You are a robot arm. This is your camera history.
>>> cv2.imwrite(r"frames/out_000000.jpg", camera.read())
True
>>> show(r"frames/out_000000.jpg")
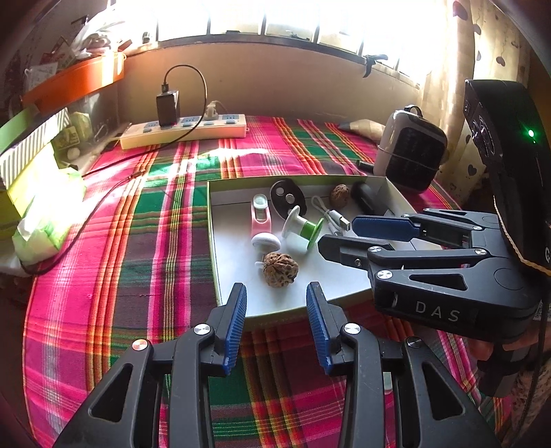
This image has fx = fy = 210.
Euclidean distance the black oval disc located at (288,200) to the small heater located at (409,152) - 21.7 cm
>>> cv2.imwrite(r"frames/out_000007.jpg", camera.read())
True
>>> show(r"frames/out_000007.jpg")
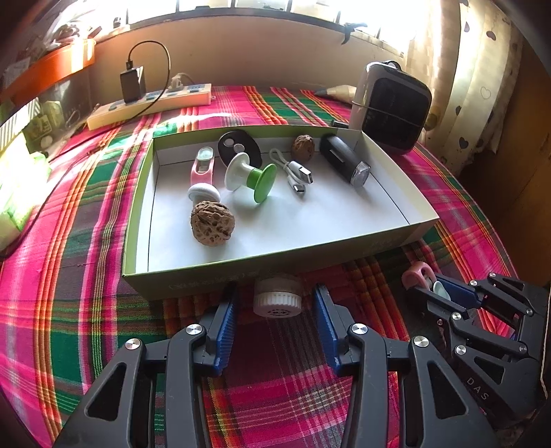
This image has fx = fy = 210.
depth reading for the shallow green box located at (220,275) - 10.7 cm
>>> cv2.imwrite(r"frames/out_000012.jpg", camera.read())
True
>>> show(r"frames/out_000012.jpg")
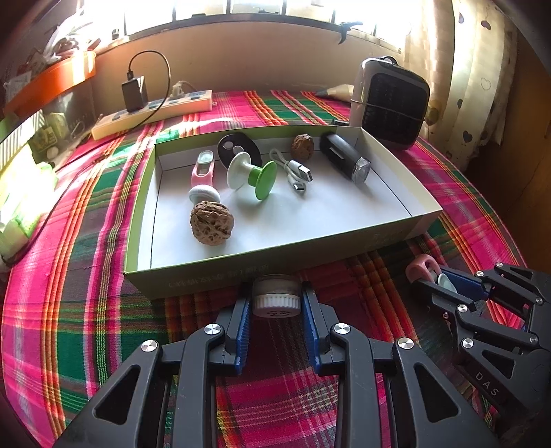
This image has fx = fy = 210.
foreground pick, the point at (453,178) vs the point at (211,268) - the point at (211,268)
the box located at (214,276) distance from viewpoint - 11.0 cm
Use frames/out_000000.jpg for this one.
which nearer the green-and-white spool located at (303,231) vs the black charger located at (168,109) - the green-and-white spool
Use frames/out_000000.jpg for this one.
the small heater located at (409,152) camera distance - 25.9 cm
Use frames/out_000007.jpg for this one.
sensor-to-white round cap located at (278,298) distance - 10.2 cm
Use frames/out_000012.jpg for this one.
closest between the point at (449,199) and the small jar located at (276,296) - the small jar located at (276,296)
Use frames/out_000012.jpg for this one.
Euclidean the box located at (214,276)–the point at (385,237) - 11.8 cm
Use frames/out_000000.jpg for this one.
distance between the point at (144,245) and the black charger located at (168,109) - 27.2 cm
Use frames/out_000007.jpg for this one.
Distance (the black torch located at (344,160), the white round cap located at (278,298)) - 15.8 cm
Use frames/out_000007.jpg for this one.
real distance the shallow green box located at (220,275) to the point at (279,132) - 16.1 cm
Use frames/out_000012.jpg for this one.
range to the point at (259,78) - 44.3 cm
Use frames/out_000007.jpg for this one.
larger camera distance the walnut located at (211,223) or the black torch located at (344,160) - the black torch
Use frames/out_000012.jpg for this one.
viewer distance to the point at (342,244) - 12.4 cm
